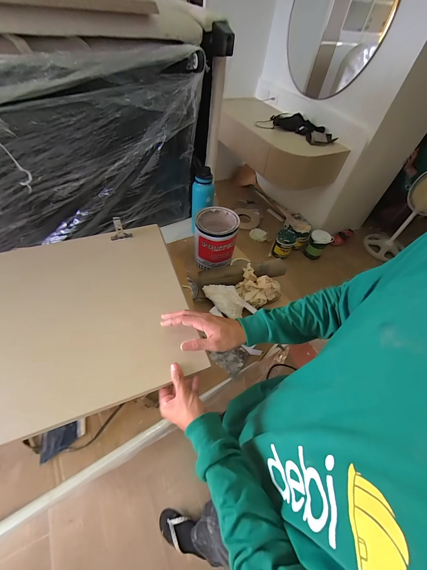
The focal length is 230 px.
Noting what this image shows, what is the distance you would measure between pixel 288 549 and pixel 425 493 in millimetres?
240

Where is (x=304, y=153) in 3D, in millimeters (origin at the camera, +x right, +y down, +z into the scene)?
(686, -993, 1755)

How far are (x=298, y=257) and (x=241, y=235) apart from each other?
23.64 inches

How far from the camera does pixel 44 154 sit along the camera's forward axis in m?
0.67

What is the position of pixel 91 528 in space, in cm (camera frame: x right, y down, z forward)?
(-54.1, 108.1, 103.2)

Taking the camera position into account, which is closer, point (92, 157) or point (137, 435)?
point (137, 435)

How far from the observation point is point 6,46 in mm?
524

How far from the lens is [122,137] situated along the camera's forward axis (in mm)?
728

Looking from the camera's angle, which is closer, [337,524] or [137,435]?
[337,524]

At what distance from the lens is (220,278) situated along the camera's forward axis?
836 mm

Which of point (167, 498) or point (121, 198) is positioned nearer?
point (121, 198)

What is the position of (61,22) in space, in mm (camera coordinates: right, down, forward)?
(-337, -581, 514)

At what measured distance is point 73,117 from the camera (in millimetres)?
626

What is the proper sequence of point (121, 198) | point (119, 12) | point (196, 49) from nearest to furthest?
1. point (119, 12)
2. point (196, 49)
3. point (121, 198)

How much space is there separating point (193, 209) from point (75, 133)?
0.48 meters

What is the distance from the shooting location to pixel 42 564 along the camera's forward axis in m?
1.03

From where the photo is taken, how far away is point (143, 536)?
1.04 m

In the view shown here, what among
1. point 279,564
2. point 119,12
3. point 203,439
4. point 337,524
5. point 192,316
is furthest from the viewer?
point 119,12

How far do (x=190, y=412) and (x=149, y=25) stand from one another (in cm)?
92.5

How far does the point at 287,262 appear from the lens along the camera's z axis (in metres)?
2.29

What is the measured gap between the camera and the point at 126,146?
2.469 ft

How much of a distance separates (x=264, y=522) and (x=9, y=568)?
1.49 m

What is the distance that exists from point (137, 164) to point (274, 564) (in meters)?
0.97
